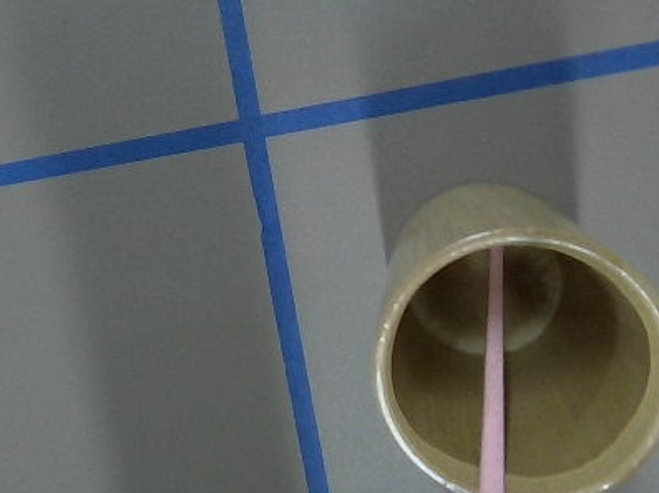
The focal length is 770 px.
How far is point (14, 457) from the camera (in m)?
0.384
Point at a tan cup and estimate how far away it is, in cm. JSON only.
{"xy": [591, 367], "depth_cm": 25.9}
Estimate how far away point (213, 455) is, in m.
0.368
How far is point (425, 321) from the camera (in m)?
0.328
